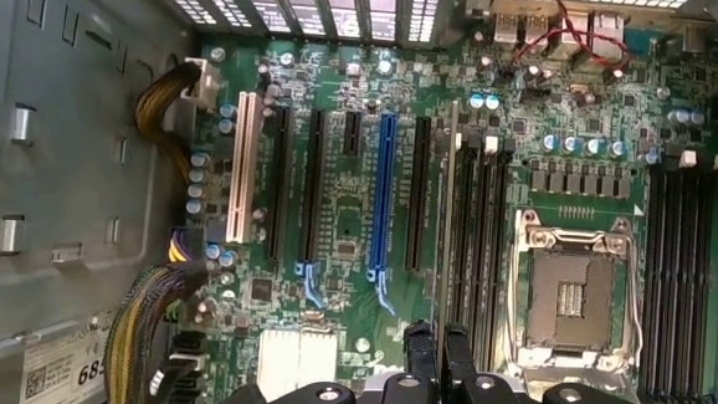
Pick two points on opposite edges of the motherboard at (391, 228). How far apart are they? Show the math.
True span ≈ 31.4 cm
Edges: (175, 234), (717, 221)
Span in the image = √((717 - 175)² + (234 - 221)²) = 542 px
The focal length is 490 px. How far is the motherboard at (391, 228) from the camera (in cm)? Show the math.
Distance from the camera = focal length × true span / span in the image = 490 × 31.4 / 542 = 28.4 cm
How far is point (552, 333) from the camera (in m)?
0.287
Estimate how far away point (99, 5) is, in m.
0.204
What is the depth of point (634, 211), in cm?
29.2
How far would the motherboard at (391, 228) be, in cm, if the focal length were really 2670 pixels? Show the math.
Distance from the camera = focal length × true span / span in the image = 2670 × 31.4 / 542 = 154.7 cm
